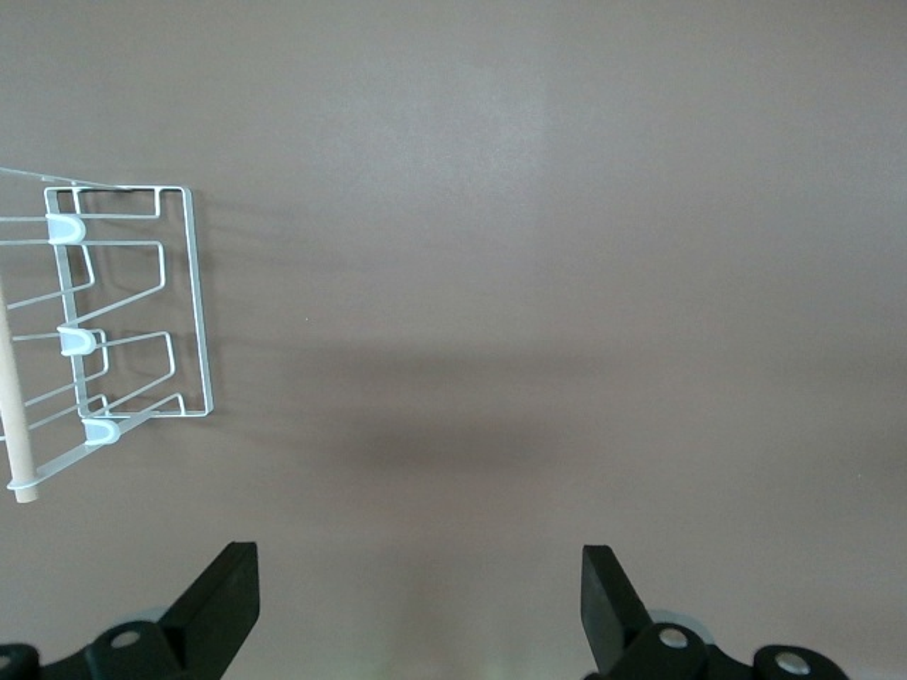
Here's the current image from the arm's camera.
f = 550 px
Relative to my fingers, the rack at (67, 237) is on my left.
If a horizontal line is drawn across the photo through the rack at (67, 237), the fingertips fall below it.
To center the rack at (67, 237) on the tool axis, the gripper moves 264 mm to the left and 119 mm up.
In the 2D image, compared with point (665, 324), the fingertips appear lower.
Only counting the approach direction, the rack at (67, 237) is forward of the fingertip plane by 227 mm.
